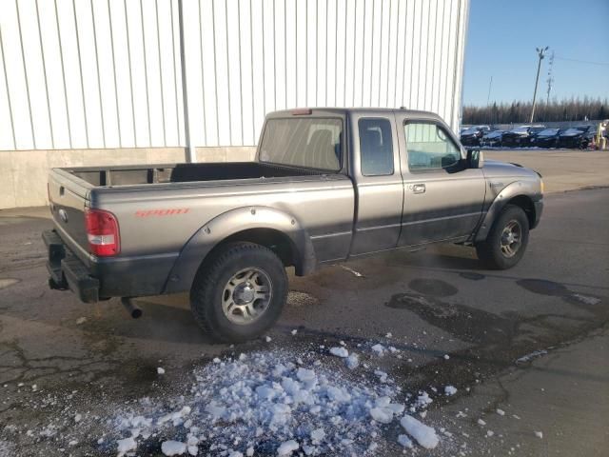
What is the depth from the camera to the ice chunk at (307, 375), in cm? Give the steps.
Opposite edges: (296, 375), (316, 375)
Physical size across the view ≈ 14.1 cm
Size in the image = 316 − 296 = 20 px
Focal length ≈ 460 px
Depth = focal length × physical size ÷ size in the image = 460 × 14.1 ÷ 20 = 324.3 cm
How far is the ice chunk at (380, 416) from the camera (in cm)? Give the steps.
Opposite edges: (370, 411), (392, 419)
Physical size across the view ≈ 14.7 cm
Size in the image = √((392 − 370)² + (419 − 411)²) = 23 px
Depth = focal length × physical size ÷ size in the image = 460 × 14.7 ÷ 23 = 294.0 cm
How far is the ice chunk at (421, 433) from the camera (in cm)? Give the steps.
Opposite edges: (399, 421), (438, 443)
Physical size across the view ≈ 25.8 cm
Size in the image = √((438 − 399)² + (443 − 421)²) = 45 px
Depth = focal length × physical size ÷ size in the image = 460 × 25.8 ÷ 45 = 263.7 cm
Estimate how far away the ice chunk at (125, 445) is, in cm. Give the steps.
Opposite edges: (117, 447), (137, 447)
Physical size across the view ≈ 10.9 cm
Size in the image = 137 − 117 = 20 px
Depth = focal length × physical size ÷ size in the image = 460 × 10.9 ÷ 20 = 250.7 cm
